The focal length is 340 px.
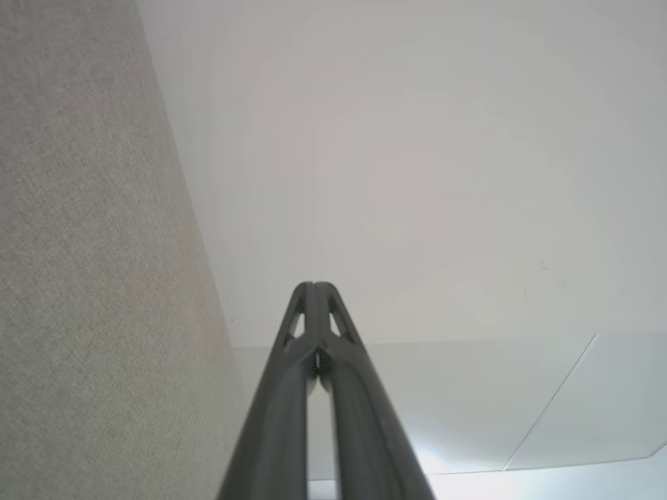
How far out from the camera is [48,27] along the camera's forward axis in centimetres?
16.2

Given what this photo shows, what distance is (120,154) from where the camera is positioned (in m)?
0.217

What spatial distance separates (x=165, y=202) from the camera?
27.1 centimetres

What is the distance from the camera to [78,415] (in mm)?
175

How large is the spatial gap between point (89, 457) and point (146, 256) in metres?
0.125

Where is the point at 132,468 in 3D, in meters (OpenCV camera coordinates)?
(-0.132, 0.144, 0.217)

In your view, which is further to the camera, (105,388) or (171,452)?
(171,452)

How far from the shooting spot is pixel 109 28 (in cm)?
21.4

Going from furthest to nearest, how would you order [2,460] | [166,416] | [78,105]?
[166,416]
[78,105]
[2,460]

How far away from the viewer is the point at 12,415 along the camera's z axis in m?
0.139

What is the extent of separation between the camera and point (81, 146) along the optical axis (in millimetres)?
183

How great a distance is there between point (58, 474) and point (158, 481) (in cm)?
10.2

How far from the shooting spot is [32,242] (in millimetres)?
151

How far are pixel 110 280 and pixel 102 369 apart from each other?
5.2cm

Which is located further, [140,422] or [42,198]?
[140,422]

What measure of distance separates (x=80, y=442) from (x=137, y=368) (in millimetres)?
54

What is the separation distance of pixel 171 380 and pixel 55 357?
11.8 centimetres

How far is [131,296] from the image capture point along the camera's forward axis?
22.0cm

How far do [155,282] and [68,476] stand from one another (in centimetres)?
12.4

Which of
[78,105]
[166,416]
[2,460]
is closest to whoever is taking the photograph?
[2,460]

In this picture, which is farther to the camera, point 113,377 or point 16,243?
point 113,377

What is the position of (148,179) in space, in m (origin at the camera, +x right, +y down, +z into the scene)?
(-0.139, -0.053, 0.249)

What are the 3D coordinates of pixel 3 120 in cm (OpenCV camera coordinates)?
(-14.6, -5.7, 13.7)
